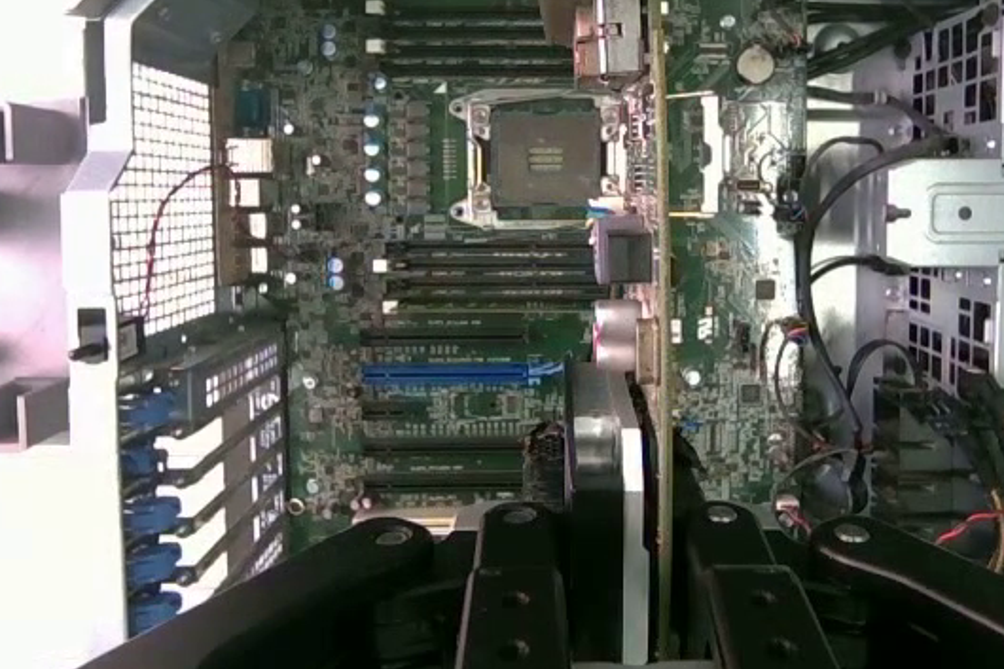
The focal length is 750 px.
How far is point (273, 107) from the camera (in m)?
0.397
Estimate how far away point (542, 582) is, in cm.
8.7
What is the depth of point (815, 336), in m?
0.402
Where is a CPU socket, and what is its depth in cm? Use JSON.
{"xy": [546, 148], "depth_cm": 40.1}
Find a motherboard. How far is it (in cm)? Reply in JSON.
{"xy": [436, 192], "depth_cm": 40.3}
